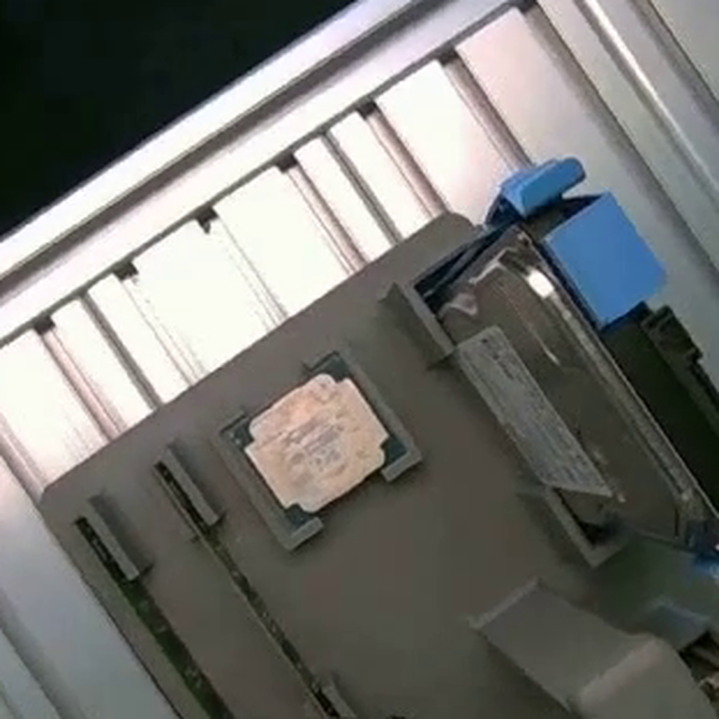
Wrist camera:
Check whether the width of the square silver processor chip is under 1 inch. (Y/N) N
Distance of the ram sticks from the lens? Measure in inches. Tell me briefly. Its depth is about 14.2 inches.
What's the z-distance of the square silver processor chip from the camera? Measure in inches. Tell me briefly. Around 13.8 inches.
What's the straight distance from the square silver processor chip at (313,447) over to the ram sticks at (239,597)? Measure in inches. Tell me briefly. 2.6 inches
